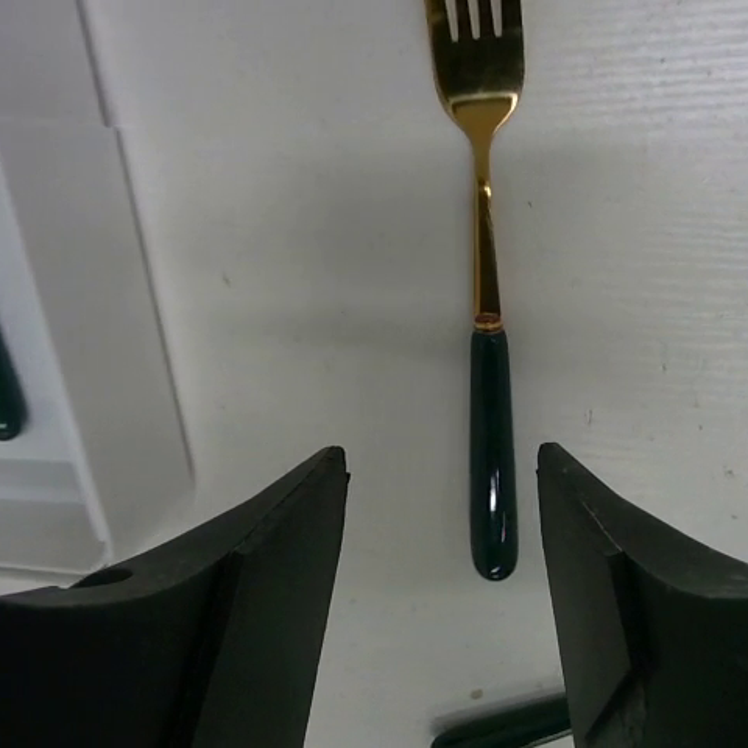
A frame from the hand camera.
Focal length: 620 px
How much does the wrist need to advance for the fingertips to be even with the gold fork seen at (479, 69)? roughly 80 millimeters
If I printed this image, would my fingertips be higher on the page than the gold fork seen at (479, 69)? no
